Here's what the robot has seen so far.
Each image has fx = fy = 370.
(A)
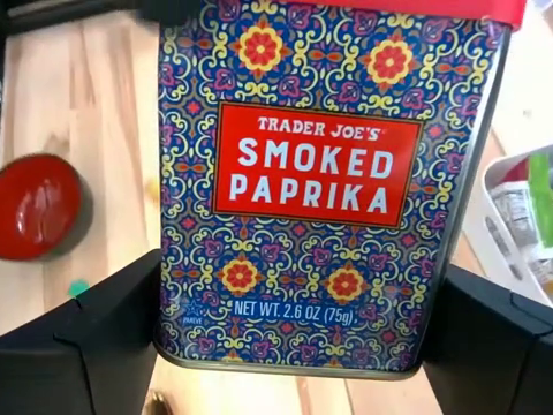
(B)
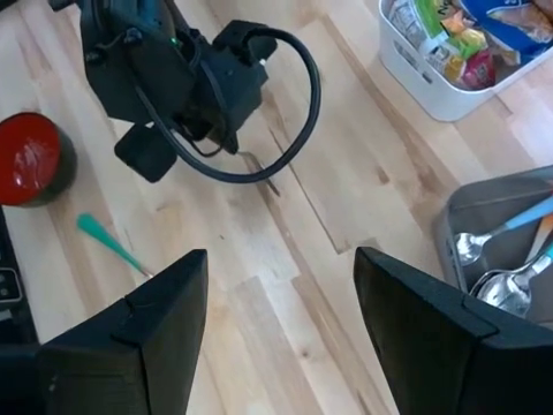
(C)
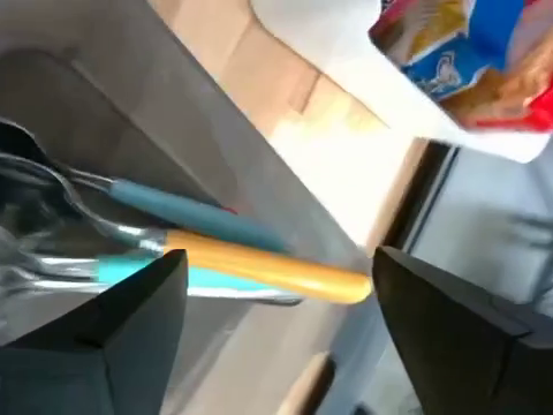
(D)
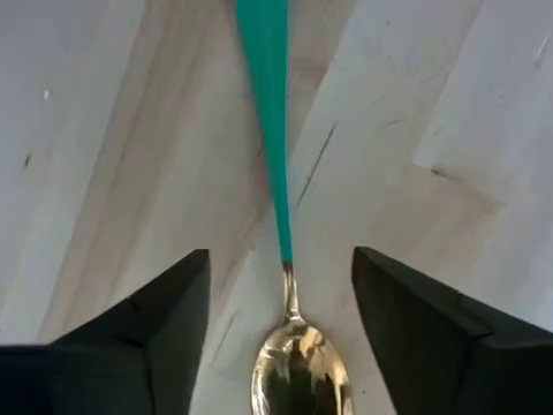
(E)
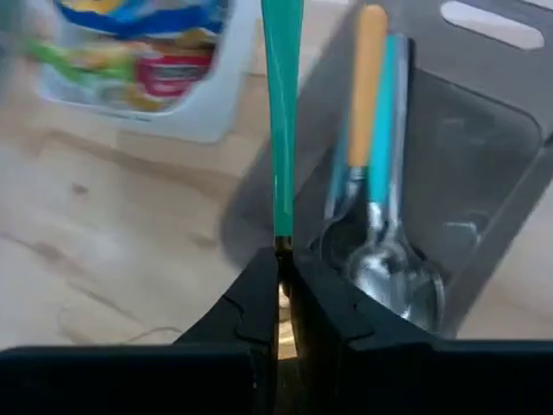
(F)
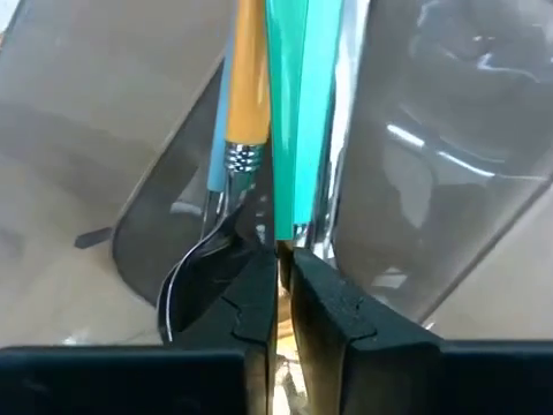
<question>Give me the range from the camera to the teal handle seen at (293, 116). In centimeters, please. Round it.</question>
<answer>10 centimeters</answer>
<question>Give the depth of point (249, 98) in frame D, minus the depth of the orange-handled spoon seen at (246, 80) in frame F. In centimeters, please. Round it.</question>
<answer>4 centimeters</answer>
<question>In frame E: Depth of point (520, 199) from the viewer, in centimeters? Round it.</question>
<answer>25 centimeters</answer>
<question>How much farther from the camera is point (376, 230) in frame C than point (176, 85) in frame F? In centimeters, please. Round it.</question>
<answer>15 centimeters</answer>
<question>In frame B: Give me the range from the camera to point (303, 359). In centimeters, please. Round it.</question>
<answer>39 centimeters</answer>
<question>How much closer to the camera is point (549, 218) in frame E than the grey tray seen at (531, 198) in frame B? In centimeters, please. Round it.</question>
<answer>13 centimeters</answer>
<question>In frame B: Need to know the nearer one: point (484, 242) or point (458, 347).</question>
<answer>point (458, 347)</answer>
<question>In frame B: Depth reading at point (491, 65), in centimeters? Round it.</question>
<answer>33 centimeters</answer>
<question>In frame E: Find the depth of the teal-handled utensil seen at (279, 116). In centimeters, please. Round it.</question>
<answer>10 centimeters</answer>
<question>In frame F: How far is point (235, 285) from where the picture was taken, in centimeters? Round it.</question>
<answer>8 centimeters</answer>
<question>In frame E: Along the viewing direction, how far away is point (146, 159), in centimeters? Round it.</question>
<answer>34 centimeters</answer>
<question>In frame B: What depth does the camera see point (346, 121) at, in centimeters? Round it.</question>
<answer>43 centimeters</answer>
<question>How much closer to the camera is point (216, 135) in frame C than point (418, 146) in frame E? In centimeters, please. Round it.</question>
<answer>9 centimeters</answer>
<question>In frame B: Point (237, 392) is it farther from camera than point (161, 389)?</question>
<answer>yep</answer>
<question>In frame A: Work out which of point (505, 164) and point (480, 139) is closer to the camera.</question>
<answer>point (480, 139)</answer>
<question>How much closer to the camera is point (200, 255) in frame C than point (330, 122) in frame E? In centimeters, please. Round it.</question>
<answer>15 centimeters</answer>
